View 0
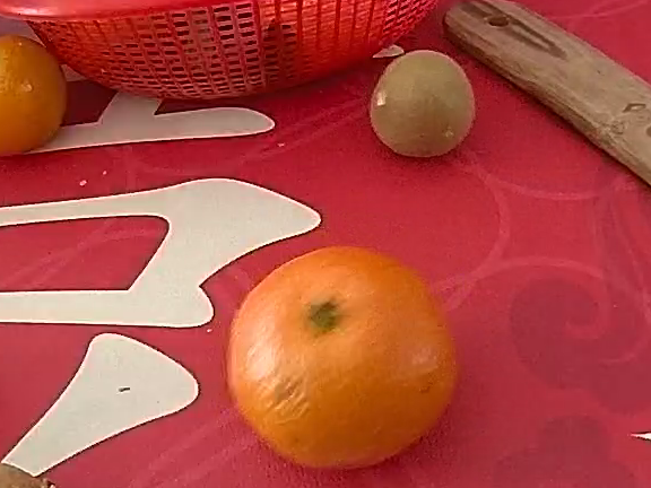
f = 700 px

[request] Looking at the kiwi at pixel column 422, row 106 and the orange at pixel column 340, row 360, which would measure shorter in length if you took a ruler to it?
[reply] The kiwi
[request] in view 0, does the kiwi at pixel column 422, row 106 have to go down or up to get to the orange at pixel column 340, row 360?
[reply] Down
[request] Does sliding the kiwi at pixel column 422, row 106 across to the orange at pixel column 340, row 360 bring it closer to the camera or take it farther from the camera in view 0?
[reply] Closer
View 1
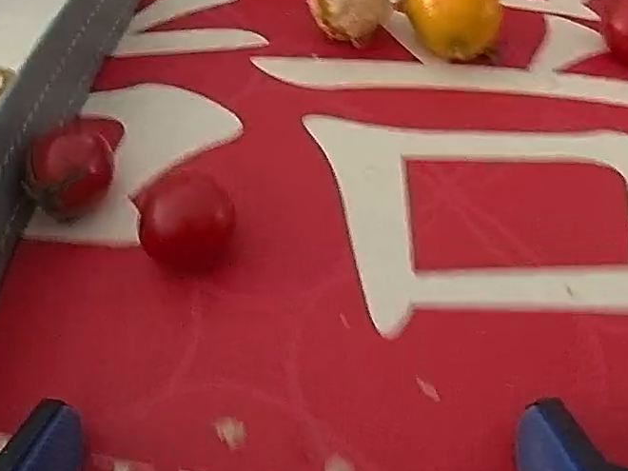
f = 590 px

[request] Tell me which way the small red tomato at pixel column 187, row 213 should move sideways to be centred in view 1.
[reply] Right
